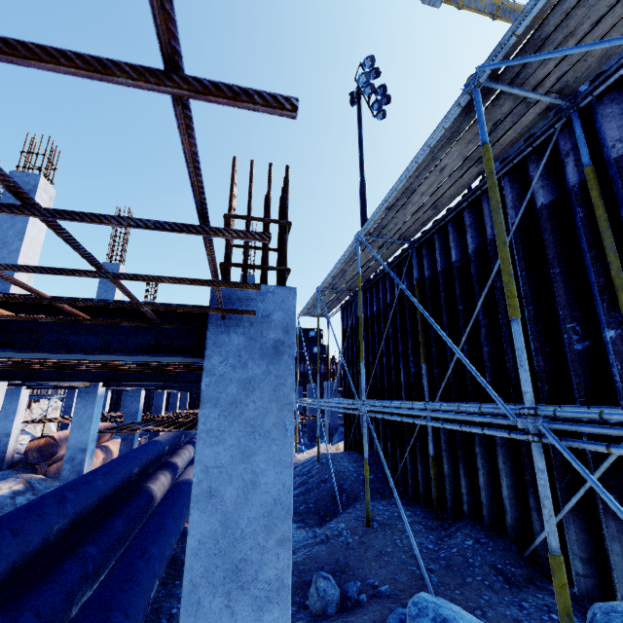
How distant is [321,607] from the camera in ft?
13.1

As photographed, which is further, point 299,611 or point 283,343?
point 299,611

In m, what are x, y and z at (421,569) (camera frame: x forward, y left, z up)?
(4.48, -1.58, -3.72)

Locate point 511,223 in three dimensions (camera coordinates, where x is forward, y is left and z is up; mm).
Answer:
(5125, -3291, 1449)

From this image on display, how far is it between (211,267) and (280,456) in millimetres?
1347

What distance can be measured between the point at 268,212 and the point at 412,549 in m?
5.70

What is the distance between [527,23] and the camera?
10.3ft

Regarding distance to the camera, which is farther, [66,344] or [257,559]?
[66,344]

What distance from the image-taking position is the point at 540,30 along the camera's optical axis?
11.0ft

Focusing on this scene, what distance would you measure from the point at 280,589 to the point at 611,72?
615 centimetres

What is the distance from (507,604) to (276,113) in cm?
554

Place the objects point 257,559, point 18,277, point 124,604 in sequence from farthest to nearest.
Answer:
point 18,277 > point 124,604 > point 257,559

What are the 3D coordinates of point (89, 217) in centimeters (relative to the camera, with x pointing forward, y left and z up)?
(84, 60, 25)

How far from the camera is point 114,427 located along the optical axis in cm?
1232

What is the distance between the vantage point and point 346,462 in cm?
939

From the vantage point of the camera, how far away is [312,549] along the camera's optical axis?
220 inches

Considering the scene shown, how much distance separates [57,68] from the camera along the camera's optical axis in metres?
0.45

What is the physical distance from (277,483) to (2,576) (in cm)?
352

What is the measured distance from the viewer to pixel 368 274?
1013 centimetres

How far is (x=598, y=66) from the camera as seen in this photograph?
3.71m

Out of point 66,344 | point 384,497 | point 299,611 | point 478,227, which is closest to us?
point 66,344

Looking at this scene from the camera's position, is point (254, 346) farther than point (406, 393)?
No

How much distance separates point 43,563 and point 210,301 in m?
5.30
